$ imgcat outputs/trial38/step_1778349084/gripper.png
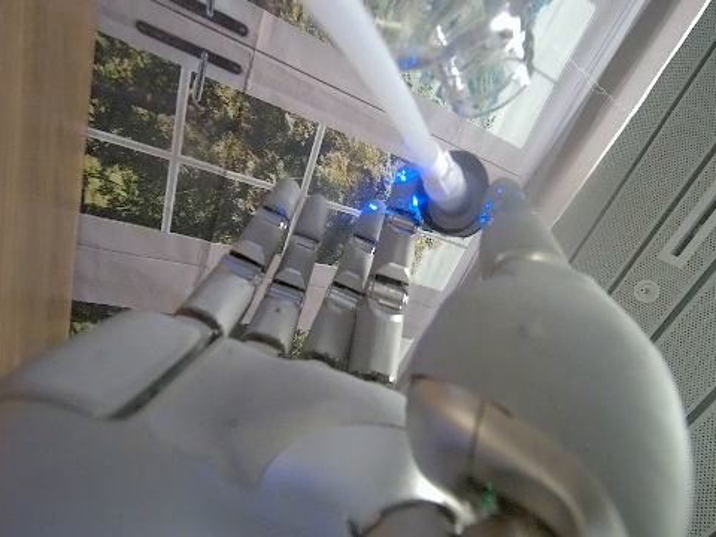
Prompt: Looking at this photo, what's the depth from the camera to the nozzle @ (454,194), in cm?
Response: 13.0 cm

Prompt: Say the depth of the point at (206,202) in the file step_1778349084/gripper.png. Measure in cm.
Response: 55.6 cm

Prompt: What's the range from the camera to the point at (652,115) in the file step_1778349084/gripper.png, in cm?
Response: 119.4 cm

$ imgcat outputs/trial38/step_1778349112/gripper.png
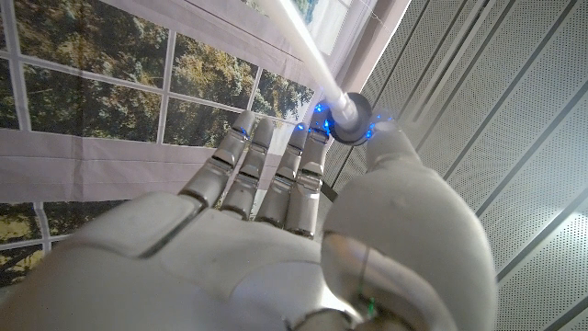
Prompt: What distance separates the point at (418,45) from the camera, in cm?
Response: 119.7 cm

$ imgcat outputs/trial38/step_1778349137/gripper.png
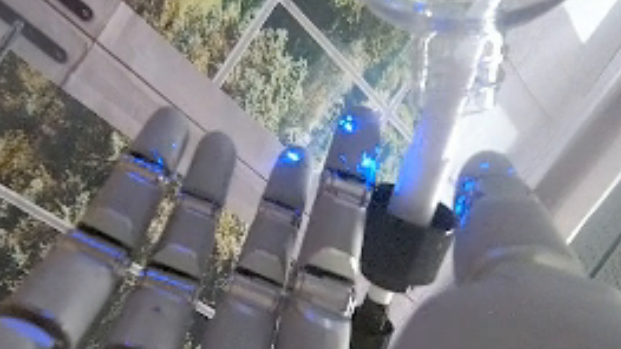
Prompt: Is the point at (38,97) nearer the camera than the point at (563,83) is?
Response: yes

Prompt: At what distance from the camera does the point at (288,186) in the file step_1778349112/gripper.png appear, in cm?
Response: 12.8 cm

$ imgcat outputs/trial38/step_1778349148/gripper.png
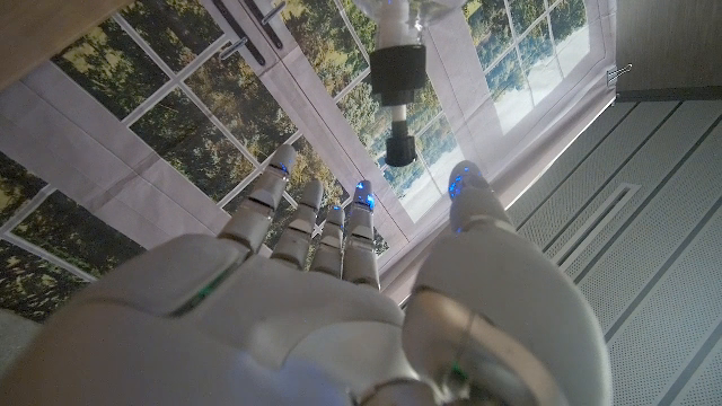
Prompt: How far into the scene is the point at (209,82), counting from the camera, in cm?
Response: 47.0 cm

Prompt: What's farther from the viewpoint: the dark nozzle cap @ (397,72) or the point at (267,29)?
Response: the point at (267,29)

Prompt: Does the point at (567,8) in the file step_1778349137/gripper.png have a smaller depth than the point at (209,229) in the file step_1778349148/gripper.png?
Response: no

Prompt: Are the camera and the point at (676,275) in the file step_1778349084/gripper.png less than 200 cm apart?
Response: yes

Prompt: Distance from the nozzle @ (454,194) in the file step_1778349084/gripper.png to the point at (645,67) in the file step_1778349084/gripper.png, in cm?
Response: 78.0 cm

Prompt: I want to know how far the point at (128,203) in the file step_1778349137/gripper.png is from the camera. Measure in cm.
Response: 12.8 cm

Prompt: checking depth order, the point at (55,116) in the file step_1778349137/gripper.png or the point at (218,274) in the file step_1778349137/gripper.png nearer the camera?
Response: the point at (55,116) in the file step_1778349137/gripper.png

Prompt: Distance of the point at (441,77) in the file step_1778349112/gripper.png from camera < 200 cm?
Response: yes

